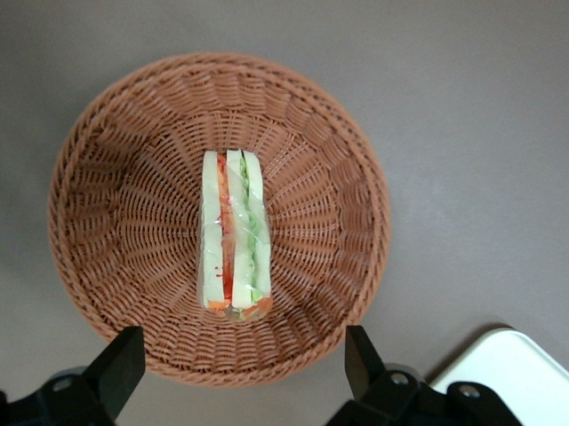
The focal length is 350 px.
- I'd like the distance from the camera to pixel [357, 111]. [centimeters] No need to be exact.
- I'd say 32 cm.
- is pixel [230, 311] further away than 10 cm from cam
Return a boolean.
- True
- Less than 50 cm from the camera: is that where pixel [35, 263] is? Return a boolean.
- True
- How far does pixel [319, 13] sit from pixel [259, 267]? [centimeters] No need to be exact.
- It comes to 23 cm.
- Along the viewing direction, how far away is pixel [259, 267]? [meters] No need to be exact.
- 0.24 m, roughly.
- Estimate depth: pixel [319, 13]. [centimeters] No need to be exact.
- Looks like 31 cm.
